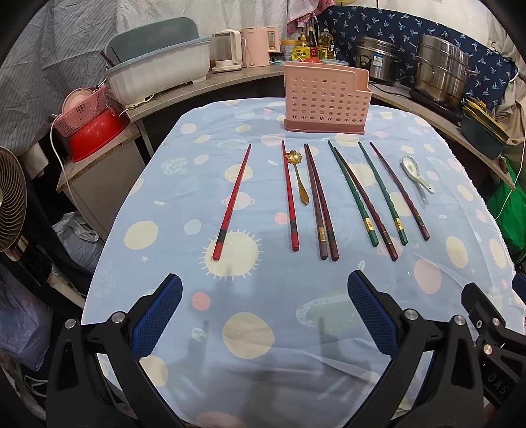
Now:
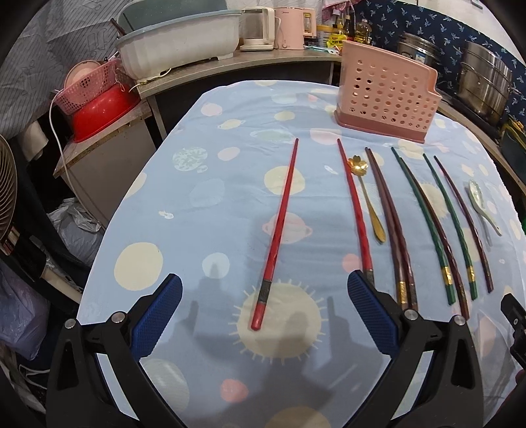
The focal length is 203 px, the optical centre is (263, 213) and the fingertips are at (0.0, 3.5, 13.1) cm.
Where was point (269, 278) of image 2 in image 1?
[225, 228]
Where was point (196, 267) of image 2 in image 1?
[180, 230]
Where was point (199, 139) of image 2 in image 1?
[179, 151]
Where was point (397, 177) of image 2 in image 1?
[329, 162]
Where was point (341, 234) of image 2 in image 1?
[276, 202]
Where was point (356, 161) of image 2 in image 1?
[292, 154]
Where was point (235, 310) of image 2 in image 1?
[203, 250]
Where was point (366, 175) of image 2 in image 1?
[301, 163]
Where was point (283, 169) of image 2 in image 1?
[238, 166]
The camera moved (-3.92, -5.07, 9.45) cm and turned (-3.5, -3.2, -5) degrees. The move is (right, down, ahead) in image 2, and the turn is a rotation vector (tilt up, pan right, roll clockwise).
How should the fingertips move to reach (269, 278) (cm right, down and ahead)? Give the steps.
Match in image 1: (225, 228)
Lens distortion: small
Without the rotation = (225, 228) rotated by (3.5, 3.2, 5) degrees = (236, 213)
Parallax in y = 213 - 278 = -65 px
Pixels from centre = 213 - 213 = 0 px
Depth = (focal length * move down - pixels from centre * move ahead) / parallax = (203 * (-5.07) - 0 * 9.45) / (-65) = (-1029.21 - 0) / (-65) = -1029.21 / (-65) = 15.8 cm
Right of the camera = (x - centre x) * depth / focal length = (269 - 263) * 15.8 / 203 = 0.5 cm
Down from the camera = (y - centre y) * depth / focal length = (278 - 213) * 15.8 / 203 = 5.1 cm
Offset = (right, down, depth) - fingertips = (0.5, 5.1, 15.8) - (0.0, 3.5, 13.1) = (0.5, 1.6, 2.7) cm
Between the fingers? no
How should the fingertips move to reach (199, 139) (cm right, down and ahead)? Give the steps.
Match in image 1: (179, 151)
Lens distortion: small
Without the rotation = (179, 151) rotated by (3.5, 3.2, 5) degrees = (197, 132)
Parallax in y = 132 - 139 = -7 px, too small to triangulate
Depth by eye: about 29.2 cm
Right of the camera: about -10.1 cm
Down from the camera: about -11.7 cm
Offset = (right, down, depth) - fingertips = (-10.1, -11.7, 29.2) - (0.0, 3.5, 13.1) = (-10.1, -15.2, 16.1) cm
Between the fingers? no
